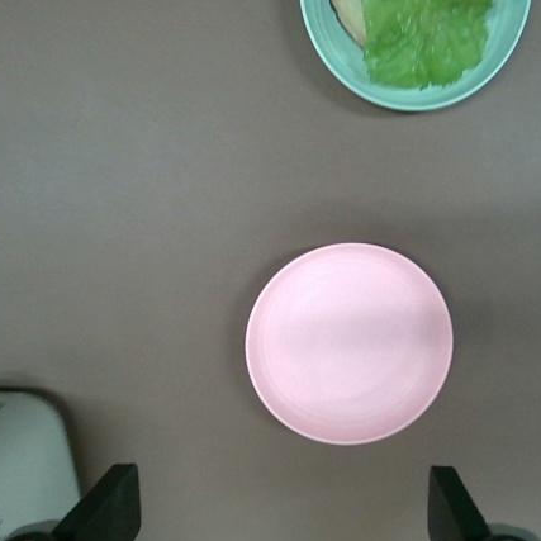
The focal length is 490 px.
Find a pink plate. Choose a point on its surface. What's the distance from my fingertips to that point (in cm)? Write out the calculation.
Where the fingertips would meet: pixel (283, 495), depth: about 16.4 cm
Pink plate: pixel (351, 338), depth: about 49.1 cm
Forward = object depth - fingertip depth = 49.1 - 16.4 = 32.7 cm
Right of the fingertips: about 4.7 cm
Down from the fingertips: about -3.3 cm
Distance = sqrt(forward^2 + right^2 + down^2) = sqrt(32.7^2 + 4.7^2 + (-3.3)^2) = 33.2 cm
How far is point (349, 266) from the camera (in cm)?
47.3
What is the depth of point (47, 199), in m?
0.444
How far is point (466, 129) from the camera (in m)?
0.457
